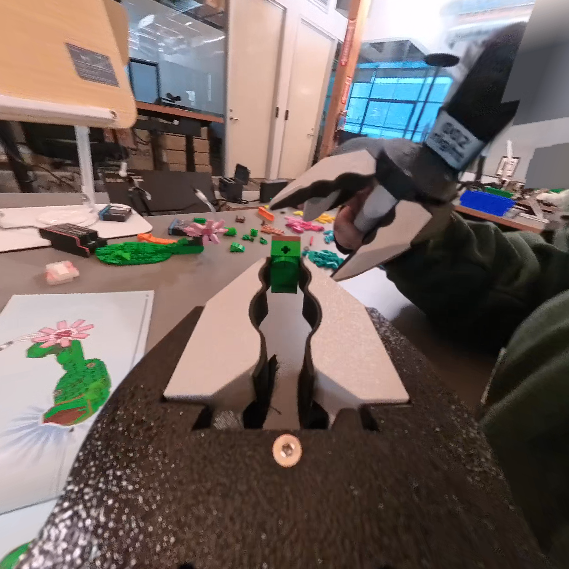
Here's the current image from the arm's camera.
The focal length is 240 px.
Of the point at (241, 1) and the point at (316, 297), which sits deeper in the scene? Use a full sentence.
Of the point at (241, 1) and the point at (316, 297), the one farther from the camera is the point at (241, 1).
Quick check: how far is the point at (386, 68) from the point at (253, 122)? Answer in cm. Use a full sentence.
Going straight from the point at (386, 68) to the point at (253, 122) covers 317.6 cm.
Which has more distance from the camera: the point at (386, 68) or the point at (468, 241)? Use a full sentence.
From the camera's viewpoint, the farther of the point at (468, 241) and the point at (386, 68) is the point at (386, 68).
